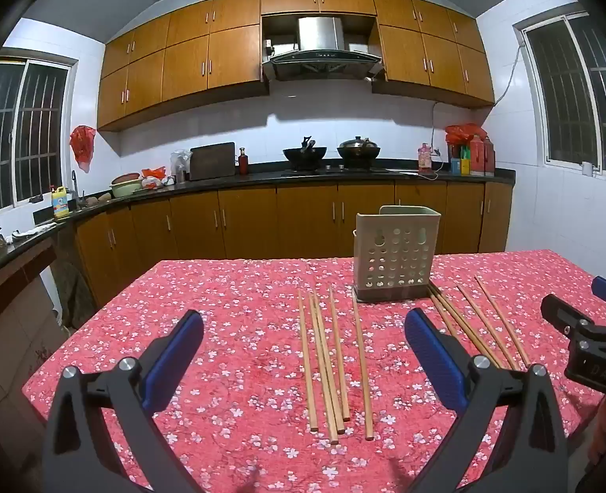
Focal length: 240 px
Question: the depth at point (215, 307)?
Answer: 0.37 metres from the camera.

Question: Depth reading at point (436, 136)?
Answer: Approximately 1.83 metres.

Question: Give the depth of point (426, 158) relative to the camera.
Answer: 1.80 metres or so.

Question: How far off is point (285, 166) from whoever took this picture?
Answer: Its depth is about 1.93 metres.

Question: Point (448, 133) from point (215, 307), distance?
Answer: I'd say 2.32 metres.

